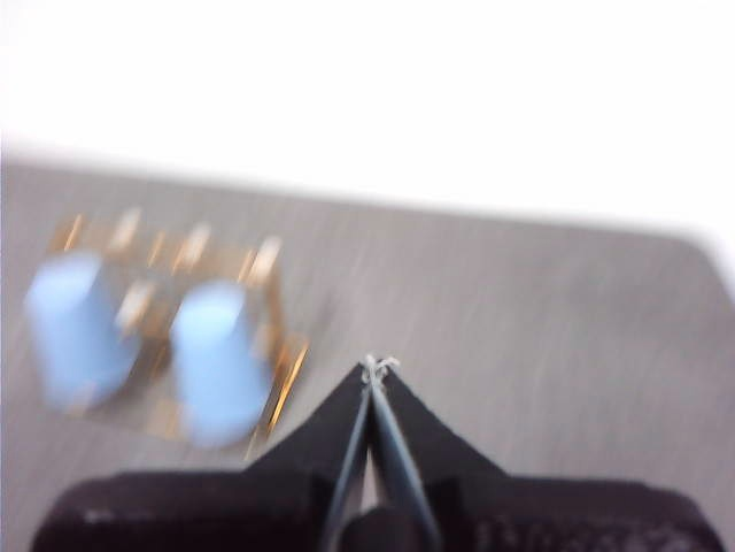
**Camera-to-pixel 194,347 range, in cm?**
About 43.8 centimeters from the camera.

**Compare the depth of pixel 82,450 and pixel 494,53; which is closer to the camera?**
Pixel 82,450 is the nearer one.

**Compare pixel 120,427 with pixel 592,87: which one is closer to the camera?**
Pixel 120,427 sits closer.

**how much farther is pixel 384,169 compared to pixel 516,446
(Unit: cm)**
Pixel 384,169 is 34.7 centimeters farther back.

